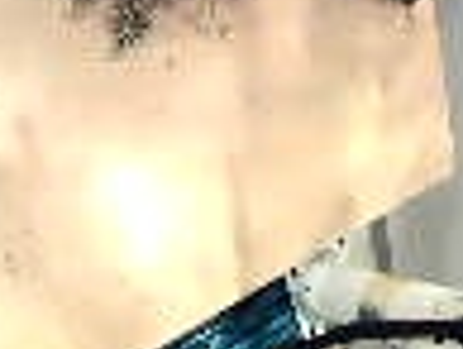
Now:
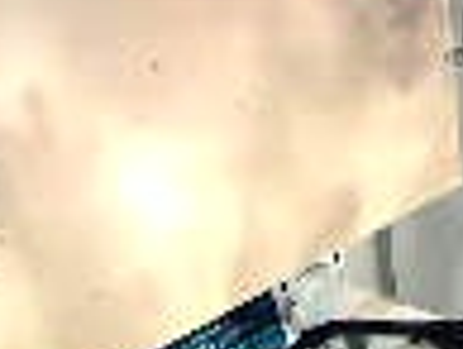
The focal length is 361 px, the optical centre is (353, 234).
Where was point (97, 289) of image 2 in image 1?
[117, 281]
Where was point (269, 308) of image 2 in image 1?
[282, 295]
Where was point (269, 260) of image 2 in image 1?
[276, 250]
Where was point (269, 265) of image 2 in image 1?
[276, 254]
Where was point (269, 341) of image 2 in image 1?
[283, 330]
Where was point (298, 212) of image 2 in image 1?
[302, 200]
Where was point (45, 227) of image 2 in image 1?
[64, 222]
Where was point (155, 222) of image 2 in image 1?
[169, 213]
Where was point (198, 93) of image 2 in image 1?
[203, 90]
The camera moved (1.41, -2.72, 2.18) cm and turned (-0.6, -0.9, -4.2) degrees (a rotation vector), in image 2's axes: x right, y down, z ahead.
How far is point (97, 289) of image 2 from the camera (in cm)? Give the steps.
In image 1: (117, 281)
Lens distortion: too large to triangulate
Estimated depth ≈ 30.6 cm
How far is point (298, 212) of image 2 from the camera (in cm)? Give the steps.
In image 1: (302, 200)
Lens distortion: small
Corrected for the turn = (302, 200) rotated by (0.6, 0.9, 4.2) degrees = (310, 193)
Parallax in y = 193 - 212 = -19 px
Pixels from centre = 193 - 234 = -41 px
Depth = (focal length × move down - pixels from centre × move ahead) / parallax = (361 × (-2.72) - (-41) × 2.18) / (-19) = (-981.92 - (-89.38)) / (-19) = -892.54 / (-19) = 47.0 cm
